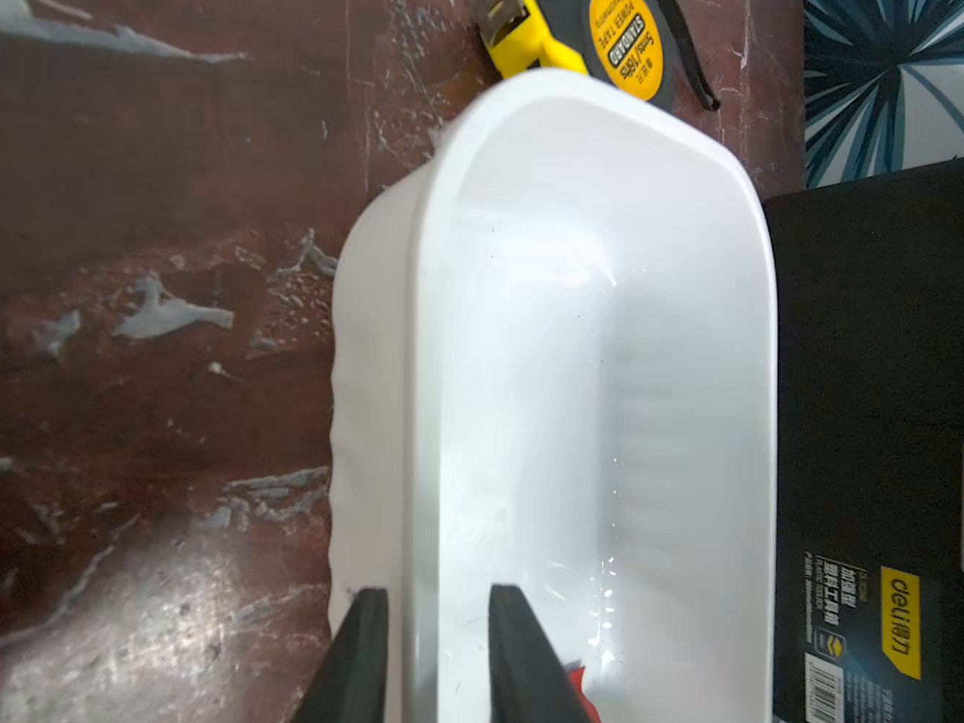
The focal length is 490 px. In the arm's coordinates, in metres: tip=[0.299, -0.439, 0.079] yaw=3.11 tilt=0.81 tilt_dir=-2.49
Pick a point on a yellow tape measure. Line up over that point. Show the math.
Yellow tape measure: at (618, 22)
Going straight down, the gripper lands at: (331, 533)
Error right in the image ≈ 0.101 m
Error up in the image ≈ 0.153 m
Image right, in the arm's axes = (cos(yaw), sin(yaw)) = (cos(3.11), sin(3.11)) = (-1.000, 0.032)
Image up, in the arm's axes = (-sin(yaw), cos(yaw)) = (-0.032, -1.000)
Move = error right · image right + error up · image up = 0.101 · (-1.000, 0.032) + 0.153 · (-0.032, -1.000) = (-0.106, -0.150) m
Target = tip + move = (0.299, -0.439) + (-0.106, -0.150) = (0.193, -0.589) m
Length of the move = √((-0.106)² + (-0.150)²) = 0.184 m
Lined up already (within 0.02 m)? 0.184 ≥ 0.02, so no
